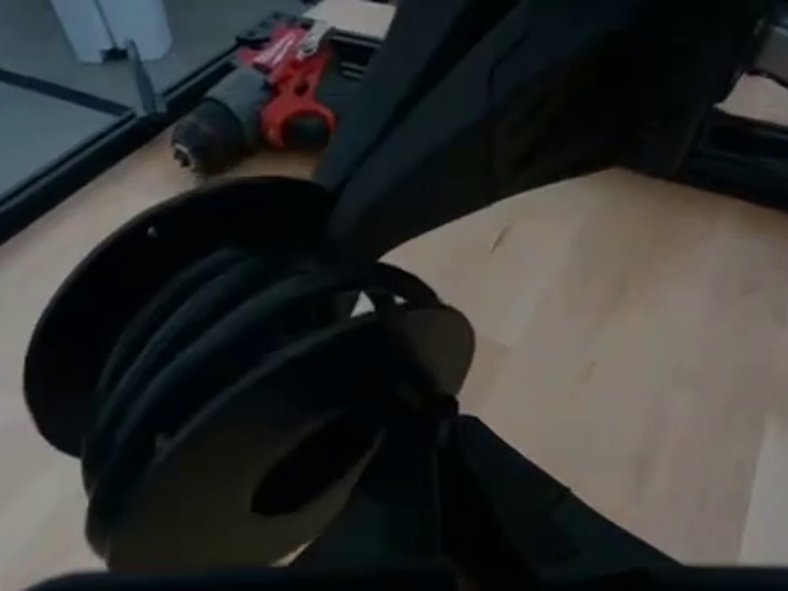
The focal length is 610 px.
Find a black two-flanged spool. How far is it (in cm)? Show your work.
Position in the image: (224, 393)
Opposite edges: (89, 509), (338, 257)
Size in pixels = sqrt((338 - 89)^2 + (509 - 257)^2) = 354 px
Physical size ≈ 5.6 cm
Depth = focal length * physical size / size in pixels = 610 * 5.6 / 354 = 9.6 cm
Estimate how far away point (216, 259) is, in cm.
10.0
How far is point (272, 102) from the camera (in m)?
0.447
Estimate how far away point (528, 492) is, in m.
0.075
